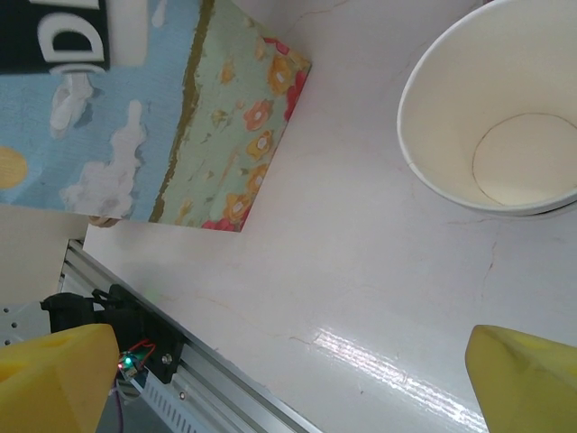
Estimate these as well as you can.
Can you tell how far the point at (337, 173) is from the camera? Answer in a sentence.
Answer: Relative to the camera, the point at (337, 173) sits at a depth of 13.9 inches.
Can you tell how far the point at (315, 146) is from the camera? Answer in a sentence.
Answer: Relative to the camera, the point at (315, 146) sits at a depth of 14.6 inches.
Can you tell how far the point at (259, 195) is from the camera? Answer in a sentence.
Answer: Relative to the camera, the point at (259, 195) sits at a depth of 16.3 inches.
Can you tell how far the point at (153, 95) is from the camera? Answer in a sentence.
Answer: Relative to the camera, the point at (153, 95) sits at a depth of 10.7 inches.
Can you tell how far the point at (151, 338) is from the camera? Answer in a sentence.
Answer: Relative to the camera, the point at (151, 338) sits at a depth of 19.3 inches.
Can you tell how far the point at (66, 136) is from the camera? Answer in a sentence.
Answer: Relative to the camera, the point at (66, 136) sits at a depth of 9.6 inches.
